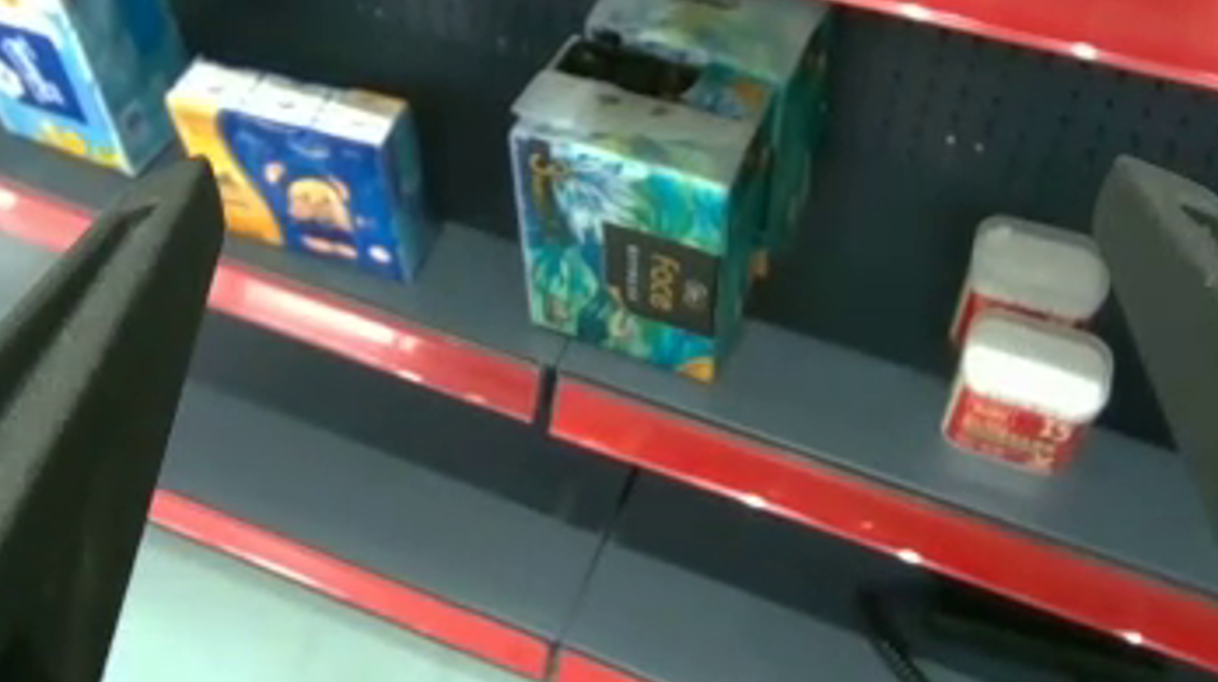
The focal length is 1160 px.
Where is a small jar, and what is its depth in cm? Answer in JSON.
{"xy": [1027, 400], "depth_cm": 65.8}
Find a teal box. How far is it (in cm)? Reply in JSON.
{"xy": [638, 173], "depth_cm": 61.8}
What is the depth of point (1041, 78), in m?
0.755
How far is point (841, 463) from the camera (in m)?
0.696
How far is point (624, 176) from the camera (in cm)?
62.4
